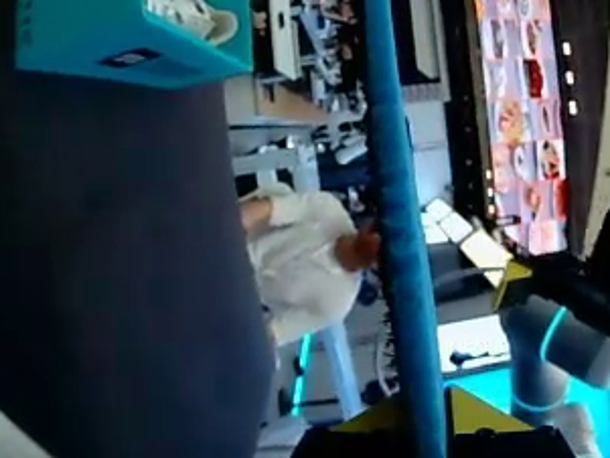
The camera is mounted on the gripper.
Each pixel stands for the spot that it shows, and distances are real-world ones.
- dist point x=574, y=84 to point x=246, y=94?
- Measured in 3D, the distance from point x=574, y=84 to point x=246, y=94 is 5.72 meters.
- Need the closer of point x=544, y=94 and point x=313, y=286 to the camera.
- Between point x=313, y=286 and point x=544, y=94, the nearer to the camera turns out to be point x=313, y=286.
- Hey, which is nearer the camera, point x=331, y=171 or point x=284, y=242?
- Of point x=331, y=171 and point x=284, y=242, nearest the camera position is point x=284, y=242.
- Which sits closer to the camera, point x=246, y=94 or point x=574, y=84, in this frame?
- Depth-wise, of point x=246, y=94 and point x=574, y=84, the nearer is point x=246, y=94.
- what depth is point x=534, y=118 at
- The distance between the lens and point x=534, y=118 is 6.13 meters.
